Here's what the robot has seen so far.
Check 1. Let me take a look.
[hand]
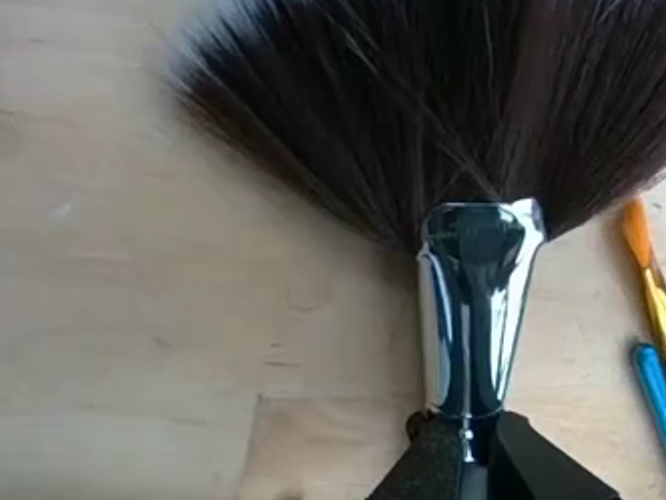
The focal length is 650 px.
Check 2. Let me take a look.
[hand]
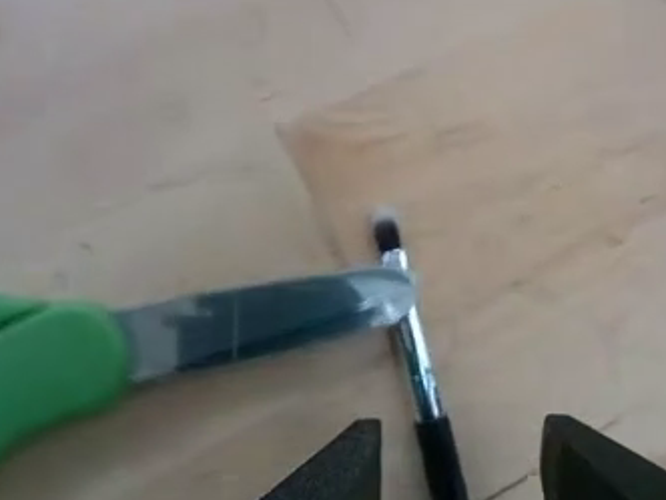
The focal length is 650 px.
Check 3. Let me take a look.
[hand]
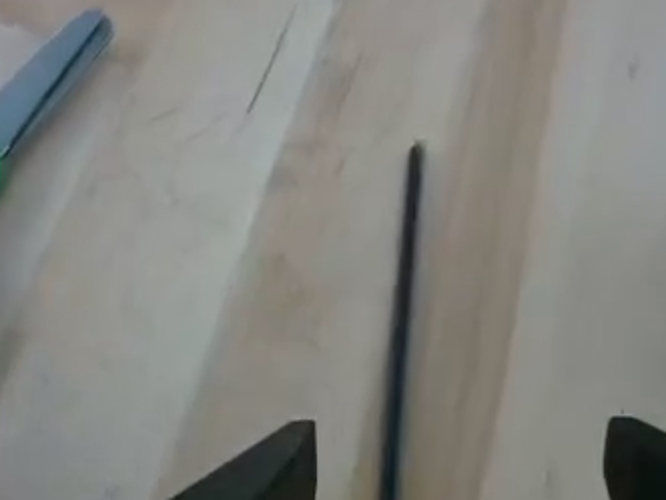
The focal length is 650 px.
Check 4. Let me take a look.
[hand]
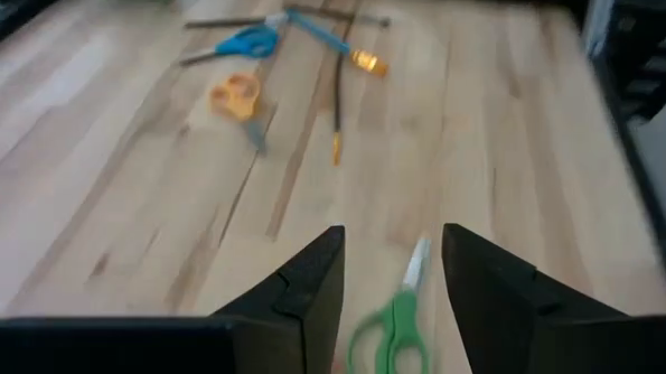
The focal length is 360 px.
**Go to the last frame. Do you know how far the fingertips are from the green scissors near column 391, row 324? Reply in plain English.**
From the fingertips, the distance to the green scissors near column 391, row 324 comes to 17.1 cm.

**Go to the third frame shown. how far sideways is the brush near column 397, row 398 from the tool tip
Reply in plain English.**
The sideways correction needed to align the end effector with the brush near column 397, row 398 is 1.2 cm left.

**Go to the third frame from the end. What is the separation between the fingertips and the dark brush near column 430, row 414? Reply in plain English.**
The Euclidean distance from the gripper fingertips to the dark brush near column 430, row 414 is 1.0 cm.

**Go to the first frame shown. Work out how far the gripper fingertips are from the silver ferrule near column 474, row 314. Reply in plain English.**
From the end effector fingertips to the silver ferrule near column 474, row 314 it is 2.5 cm.

